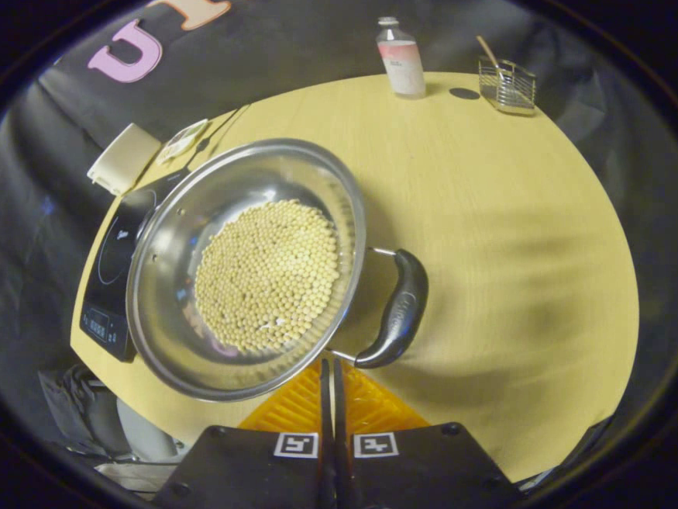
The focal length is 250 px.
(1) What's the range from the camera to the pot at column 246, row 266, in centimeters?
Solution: 24.0
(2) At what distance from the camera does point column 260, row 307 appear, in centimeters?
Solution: 21.7
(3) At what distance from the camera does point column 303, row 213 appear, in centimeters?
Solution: 24.3
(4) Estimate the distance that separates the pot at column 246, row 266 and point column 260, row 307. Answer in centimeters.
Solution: 5.3
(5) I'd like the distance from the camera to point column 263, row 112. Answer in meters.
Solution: 0.441
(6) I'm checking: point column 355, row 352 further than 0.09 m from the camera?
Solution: yep
